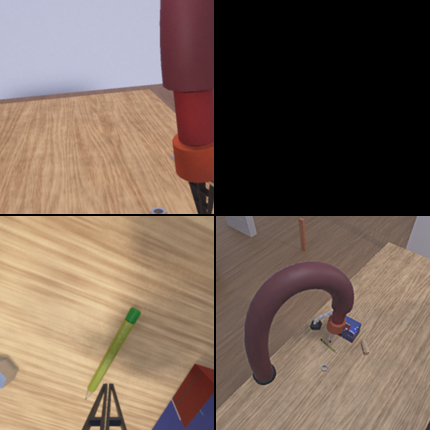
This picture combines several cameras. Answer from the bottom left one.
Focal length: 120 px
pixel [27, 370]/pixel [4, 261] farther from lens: pixel [27, 370]
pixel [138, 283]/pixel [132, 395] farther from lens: pixel [132, 395]
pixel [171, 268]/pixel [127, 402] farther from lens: pixel [127, 402]
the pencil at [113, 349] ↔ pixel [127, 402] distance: 7 cm
